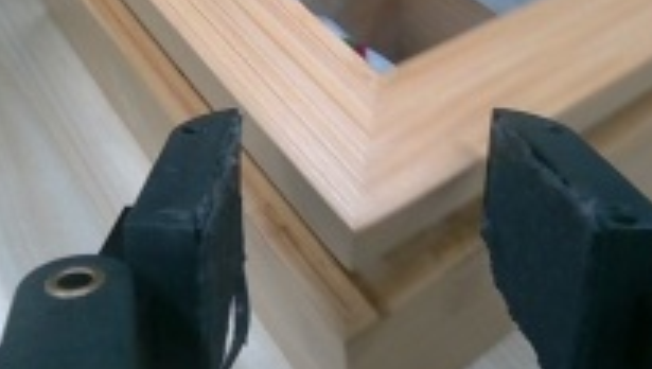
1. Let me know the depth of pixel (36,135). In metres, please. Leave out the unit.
0.258
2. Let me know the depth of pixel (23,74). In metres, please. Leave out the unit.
0.277
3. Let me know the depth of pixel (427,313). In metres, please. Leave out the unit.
0.146
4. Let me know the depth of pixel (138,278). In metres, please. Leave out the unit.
0.071
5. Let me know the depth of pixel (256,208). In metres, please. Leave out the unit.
0.133
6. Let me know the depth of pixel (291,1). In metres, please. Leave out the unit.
0.145
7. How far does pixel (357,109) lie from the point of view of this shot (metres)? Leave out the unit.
0.118
